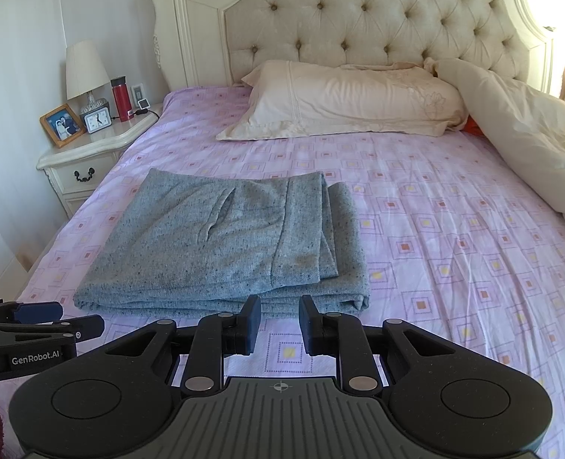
Is pixel [247, 195] more remote from the camera than the pants at [224, 246]? (Y/N)
Y
I'm trying to figure out if pixel [296, 192] or pixel [440, 99] is closer to the camera. Which?
Pixel [296, 192] is closer.
What's the as-the-crow-flies distance from pixel [440, 99] to the pants at [224, 246]?
approx 26.4 in
What's the extra depth of pixel [54, 199] beyond pixel [294, 331]?
26.4 in behind.
In this picture, how far from the camera is pixel [304, 97]?
The camera is 23.6 in from pixel [304, 97].
How far away does pixel [290, 10] sit from the point where this was shot?
Around 28.8 in.
